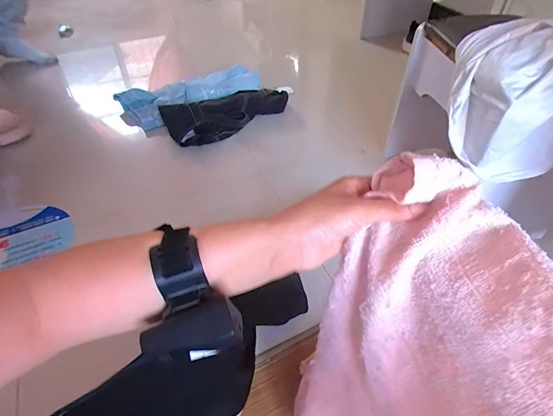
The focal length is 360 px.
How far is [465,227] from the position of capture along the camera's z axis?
25.5 cm

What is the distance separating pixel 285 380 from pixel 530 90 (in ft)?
1.99

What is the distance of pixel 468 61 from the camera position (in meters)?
0.63

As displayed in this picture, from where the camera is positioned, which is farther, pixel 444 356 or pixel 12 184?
pixel 12 184

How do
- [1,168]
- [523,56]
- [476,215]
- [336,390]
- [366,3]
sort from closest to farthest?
[476,215], [336,390], [523,56], [1,168], [366,3]

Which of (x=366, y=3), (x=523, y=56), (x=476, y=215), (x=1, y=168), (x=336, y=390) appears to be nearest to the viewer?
(x=476, y=215)

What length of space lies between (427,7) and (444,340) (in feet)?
6.36

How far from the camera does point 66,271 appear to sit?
0.26 metres

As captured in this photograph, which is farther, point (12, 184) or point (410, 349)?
point (12, 184)

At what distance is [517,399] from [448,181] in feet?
0.47

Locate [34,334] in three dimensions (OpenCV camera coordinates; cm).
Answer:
(-16.5, 8.6, 24.3)

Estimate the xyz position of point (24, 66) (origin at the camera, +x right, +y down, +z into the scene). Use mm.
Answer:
(-1217, -684, 1727)

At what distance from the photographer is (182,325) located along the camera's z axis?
25.9cm

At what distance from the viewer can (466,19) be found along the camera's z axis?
75.5cm

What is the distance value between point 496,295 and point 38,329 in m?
0.30

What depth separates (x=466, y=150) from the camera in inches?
26.06

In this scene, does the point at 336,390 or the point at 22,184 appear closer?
the point at 336,390

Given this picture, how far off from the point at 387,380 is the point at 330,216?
160mm

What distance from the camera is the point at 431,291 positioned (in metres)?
0.27

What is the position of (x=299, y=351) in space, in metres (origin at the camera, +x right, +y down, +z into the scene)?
(0.040, 0.256, 0.639)

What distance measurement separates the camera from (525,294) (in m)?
0.21

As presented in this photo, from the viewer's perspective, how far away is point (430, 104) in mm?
925

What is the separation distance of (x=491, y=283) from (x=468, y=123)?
510 millimetres
